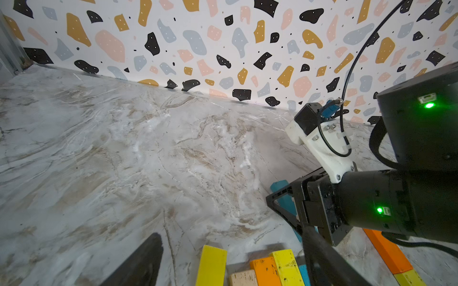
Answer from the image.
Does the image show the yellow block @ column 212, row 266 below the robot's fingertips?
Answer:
Yes.
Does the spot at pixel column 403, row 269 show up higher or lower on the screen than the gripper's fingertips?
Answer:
Lower.
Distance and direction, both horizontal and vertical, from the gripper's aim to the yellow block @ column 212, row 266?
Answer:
Left by 0.016 m and down by 0.107 m.
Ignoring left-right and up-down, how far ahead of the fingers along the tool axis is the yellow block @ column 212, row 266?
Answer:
0.044 m.
